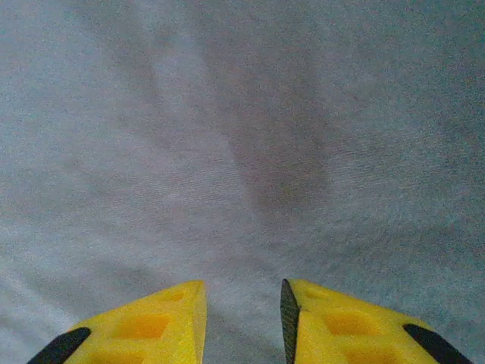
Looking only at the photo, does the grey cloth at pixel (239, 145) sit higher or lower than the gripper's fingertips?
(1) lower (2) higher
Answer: (2) higher
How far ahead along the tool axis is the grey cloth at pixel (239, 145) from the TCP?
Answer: 2.9 cm.
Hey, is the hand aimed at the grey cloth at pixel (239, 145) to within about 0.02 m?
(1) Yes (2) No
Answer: (2) No
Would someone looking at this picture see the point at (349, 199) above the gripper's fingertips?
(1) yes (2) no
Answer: (1) yes
